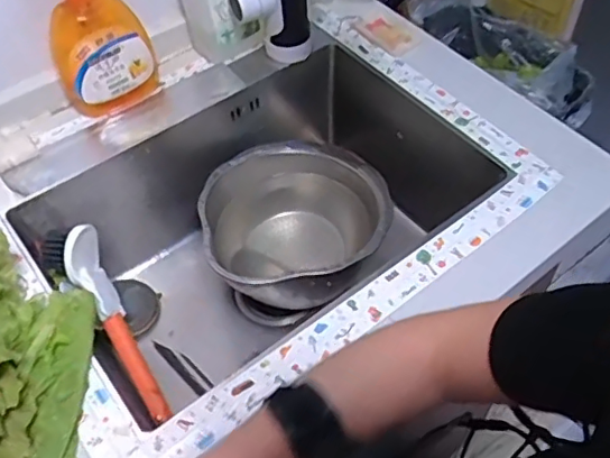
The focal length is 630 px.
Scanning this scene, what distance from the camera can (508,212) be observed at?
636 millimetres

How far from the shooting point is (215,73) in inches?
32.24

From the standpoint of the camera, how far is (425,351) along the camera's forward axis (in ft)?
1.375

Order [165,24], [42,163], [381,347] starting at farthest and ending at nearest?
[165,24]
[42,163]
[381,347]

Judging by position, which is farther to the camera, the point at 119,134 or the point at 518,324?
the point at 119,134

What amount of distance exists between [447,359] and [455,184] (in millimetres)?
499

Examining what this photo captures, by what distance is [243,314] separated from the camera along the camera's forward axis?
0.805 metres

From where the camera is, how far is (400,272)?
59.7 centimetres

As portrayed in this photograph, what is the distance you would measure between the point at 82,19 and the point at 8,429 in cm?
41.7

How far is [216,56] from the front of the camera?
78.5cm

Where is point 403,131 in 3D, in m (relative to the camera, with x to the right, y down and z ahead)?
(0.128, -0.126, 0.811)

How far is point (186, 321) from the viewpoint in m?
0.797

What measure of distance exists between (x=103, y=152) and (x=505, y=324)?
529mm

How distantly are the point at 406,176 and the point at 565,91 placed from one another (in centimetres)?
24.7

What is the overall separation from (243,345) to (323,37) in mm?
405

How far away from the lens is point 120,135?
0.757 meters

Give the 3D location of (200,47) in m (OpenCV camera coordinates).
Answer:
(-0.130, -0.225, 0.784)

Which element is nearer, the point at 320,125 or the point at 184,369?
the point at 184,369

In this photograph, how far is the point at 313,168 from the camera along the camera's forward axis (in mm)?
830

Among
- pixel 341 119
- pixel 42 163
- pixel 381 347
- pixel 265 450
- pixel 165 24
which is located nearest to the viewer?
pixel 265 450

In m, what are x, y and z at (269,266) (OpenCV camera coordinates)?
(-0.045, 0.048, 0.799)

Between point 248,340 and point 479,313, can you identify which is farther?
point 248,340

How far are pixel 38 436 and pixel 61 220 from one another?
29.4 centimetres
